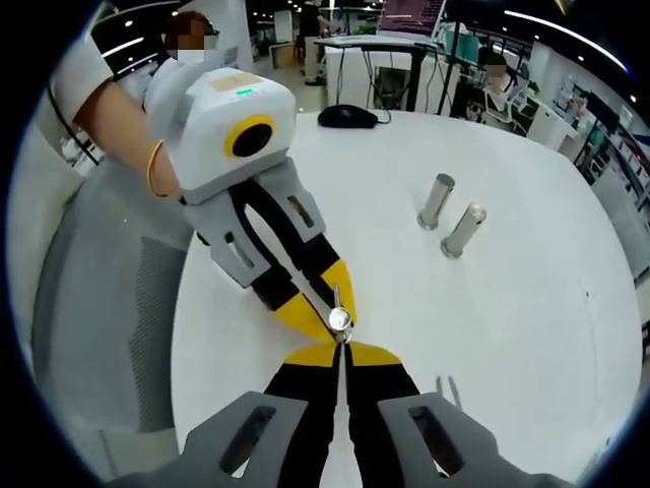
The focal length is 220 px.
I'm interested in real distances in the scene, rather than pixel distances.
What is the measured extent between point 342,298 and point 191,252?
194 millimetres

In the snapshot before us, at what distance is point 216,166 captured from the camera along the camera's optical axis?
8.8 cm

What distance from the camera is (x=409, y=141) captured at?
0.325 meters

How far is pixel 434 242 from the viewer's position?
0.216 meters

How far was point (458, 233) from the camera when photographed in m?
0.181

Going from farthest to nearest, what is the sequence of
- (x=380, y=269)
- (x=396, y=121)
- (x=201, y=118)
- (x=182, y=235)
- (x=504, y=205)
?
1. (x=396, y=121)
2. (x=504, y=205)
3. (x=182, y=235)
4. (x=380, y=269)
5. (x=201, y=118)

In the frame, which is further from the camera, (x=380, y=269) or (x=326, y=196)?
(x=326, y=196)

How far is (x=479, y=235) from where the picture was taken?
0.220 meters

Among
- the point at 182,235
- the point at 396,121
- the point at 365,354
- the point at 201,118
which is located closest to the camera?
the point at 201,118

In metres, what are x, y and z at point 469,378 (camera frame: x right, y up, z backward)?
(0.120, -0.117, -0.139)

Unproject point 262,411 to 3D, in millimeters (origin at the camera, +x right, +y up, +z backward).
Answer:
(-22, -50, -49)

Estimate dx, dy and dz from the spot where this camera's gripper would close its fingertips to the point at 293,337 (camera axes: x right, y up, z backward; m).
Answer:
(-0.040, -0.013, -0.044)

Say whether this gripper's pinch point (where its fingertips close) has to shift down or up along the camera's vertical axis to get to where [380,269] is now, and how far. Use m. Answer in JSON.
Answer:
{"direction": "up", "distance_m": 0.041}

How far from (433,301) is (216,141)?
201 millimetres

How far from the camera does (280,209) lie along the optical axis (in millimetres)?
137

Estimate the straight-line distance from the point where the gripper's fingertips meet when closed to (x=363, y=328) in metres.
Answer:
0.050

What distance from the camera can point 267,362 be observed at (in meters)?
0.156

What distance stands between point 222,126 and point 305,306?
0.107m

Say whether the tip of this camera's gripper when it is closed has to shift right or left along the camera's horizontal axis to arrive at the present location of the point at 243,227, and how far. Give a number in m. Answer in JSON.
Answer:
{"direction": "left", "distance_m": 0.060}

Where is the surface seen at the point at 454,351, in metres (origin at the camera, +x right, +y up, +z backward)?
(0.106, -0.092, -0.155)

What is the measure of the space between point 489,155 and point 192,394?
1.909 feet

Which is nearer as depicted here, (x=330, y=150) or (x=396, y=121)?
(x=330, y=150)

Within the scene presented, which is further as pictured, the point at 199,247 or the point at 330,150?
the point at 330,150

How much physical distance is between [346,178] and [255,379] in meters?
0.250

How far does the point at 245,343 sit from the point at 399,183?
25.6 cm

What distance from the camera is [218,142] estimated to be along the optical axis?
0.244ft

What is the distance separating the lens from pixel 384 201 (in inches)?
9.75
